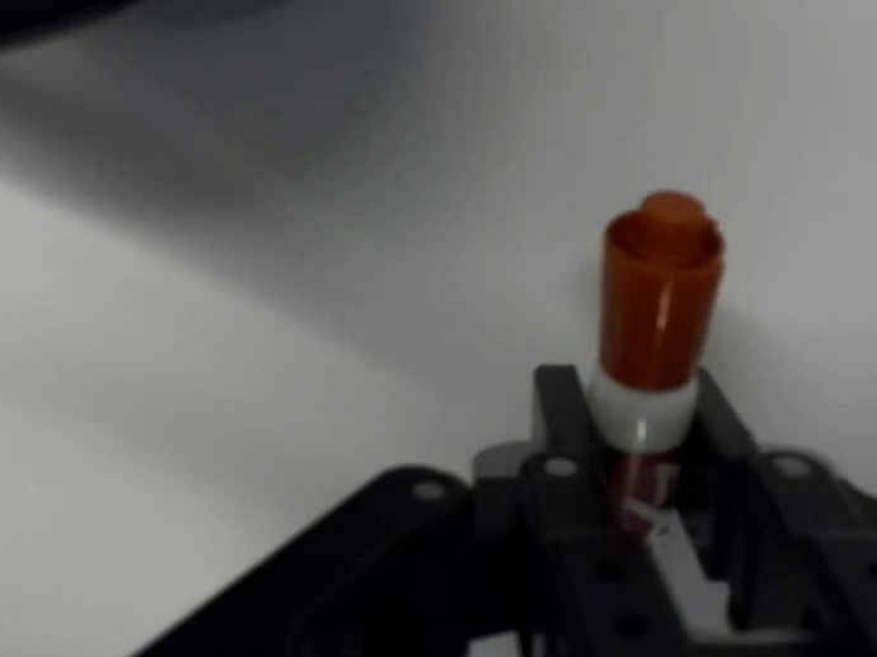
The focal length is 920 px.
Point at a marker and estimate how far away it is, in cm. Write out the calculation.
Position in the image: (661, 242)
Opposite edges: (600, 358), (697, 367)
Span in the image = √((697 − 600)² + (367 − 358)²) = 97 px
Real span ≈ 1.5 cm
Distance = focal length × real span ÷ span in the image = 920 × 1.5 ÷ 97 = 14.2 cm
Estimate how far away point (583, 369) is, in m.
0.182
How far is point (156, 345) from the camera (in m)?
0.182
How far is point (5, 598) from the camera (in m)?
0.198
